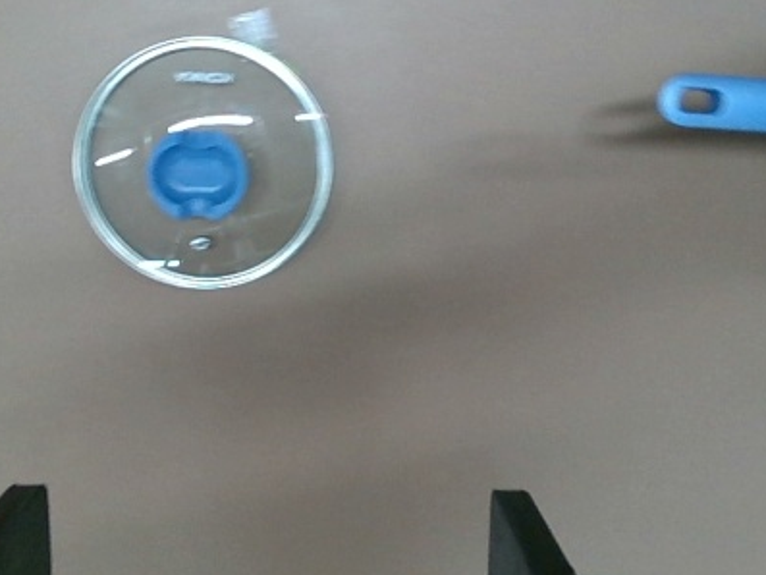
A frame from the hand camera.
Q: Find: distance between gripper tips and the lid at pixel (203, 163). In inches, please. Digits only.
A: 13.0
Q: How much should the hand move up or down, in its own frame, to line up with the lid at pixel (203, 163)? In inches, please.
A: up 2.8
